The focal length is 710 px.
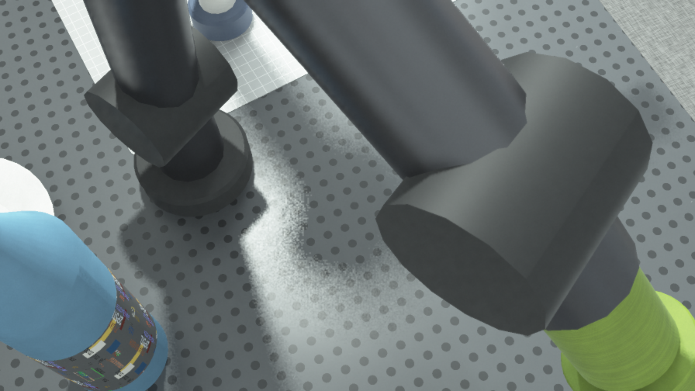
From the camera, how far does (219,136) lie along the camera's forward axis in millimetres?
730

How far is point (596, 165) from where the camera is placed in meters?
0.31

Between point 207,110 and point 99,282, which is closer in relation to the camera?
point 99,282

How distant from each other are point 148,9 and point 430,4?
0.825 feet

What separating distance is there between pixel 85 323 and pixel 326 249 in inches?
11.02

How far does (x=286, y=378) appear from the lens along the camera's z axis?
0.67 meters

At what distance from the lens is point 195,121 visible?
0.63 meters

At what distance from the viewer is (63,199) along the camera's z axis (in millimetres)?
767

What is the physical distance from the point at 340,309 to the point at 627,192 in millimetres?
407

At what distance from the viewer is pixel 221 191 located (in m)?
0.73

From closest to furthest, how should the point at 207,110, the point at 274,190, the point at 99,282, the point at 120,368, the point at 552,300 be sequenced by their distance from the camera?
the point at 552,300, the point at 99,282, the point at 120,368, the point at 207,110, the point at 274,190

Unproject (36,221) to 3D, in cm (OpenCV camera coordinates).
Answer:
(-20.7, 1.7, 47.1)

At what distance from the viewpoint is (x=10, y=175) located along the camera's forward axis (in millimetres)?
764

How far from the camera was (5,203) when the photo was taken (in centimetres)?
76.2

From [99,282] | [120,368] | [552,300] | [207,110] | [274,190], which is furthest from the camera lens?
[274,190]

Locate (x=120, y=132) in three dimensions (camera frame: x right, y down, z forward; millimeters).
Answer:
(-208, -58, 648)

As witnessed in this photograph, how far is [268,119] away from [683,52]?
1509 millimetres

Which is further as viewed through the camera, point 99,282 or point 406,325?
point 406,325

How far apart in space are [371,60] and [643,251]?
1.715ft

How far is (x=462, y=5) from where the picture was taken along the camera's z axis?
34.30 inches

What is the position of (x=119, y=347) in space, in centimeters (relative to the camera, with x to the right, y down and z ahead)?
(-18.5, 12.3, 57.4)

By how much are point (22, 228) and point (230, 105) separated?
1.282ft

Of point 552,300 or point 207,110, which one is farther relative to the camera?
point 207,110
